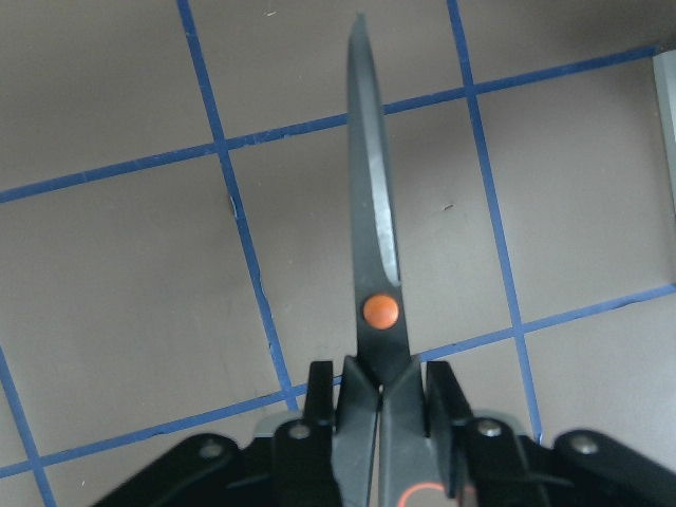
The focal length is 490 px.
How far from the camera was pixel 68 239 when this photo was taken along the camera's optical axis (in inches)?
17.03

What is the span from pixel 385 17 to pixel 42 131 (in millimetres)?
324

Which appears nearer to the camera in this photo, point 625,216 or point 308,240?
point 308,240

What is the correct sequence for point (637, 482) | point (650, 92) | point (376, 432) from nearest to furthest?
point (637, 482) → point (376, 432) → point (650, 92)

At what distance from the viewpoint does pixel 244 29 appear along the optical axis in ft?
1.453

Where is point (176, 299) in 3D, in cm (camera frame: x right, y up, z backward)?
(-15.2, -4.3, -44.7)

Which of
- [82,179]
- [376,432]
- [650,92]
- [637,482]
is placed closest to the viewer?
[637,482]

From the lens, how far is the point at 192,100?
1.444ft

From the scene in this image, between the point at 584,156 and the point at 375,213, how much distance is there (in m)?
0.430

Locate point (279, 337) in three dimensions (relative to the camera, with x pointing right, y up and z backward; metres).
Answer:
(-0.060, -0.080, -0.461)

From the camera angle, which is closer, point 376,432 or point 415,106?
point 376,432

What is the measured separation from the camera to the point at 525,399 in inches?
19.52

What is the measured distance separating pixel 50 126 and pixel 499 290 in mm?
441

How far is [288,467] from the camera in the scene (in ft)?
0.319

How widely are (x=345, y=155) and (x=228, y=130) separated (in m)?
0.112

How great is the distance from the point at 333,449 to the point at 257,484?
0.037 meters

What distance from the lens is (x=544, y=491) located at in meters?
0.089

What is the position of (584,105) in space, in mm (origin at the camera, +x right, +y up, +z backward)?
(241, 147, -486)

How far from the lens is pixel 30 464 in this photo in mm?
439

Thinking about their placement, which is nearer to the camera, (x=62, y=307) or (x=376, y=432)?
(x=376, y=432)

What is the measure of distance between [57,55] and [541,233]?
0.476m

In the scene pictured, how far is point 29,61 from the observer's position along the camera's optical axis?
42.1cm

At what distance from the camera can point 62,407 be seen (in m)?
0.439
